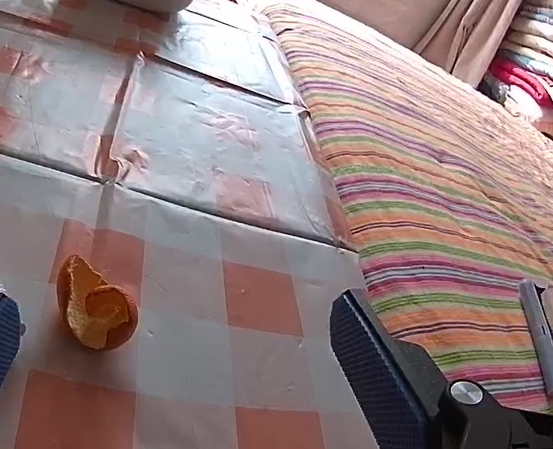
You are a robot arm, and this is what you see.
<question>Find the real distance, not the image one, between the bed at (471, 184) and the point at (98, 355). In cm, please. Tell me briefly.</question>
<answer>63.1 centimetres or so.</answer>
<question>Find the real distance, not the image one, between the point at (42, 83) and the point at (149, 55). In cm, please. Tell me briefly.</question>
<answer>16.9 centimetres or so.</answer>
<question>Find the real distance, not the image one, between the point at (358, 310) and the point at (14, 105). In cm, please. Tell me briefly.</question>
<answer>34.2 centimetres or so.</answer>
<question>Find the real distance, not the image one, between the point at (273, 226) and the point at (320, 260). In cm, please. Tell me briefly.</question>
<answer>4.8 centimetres or so.</answer>
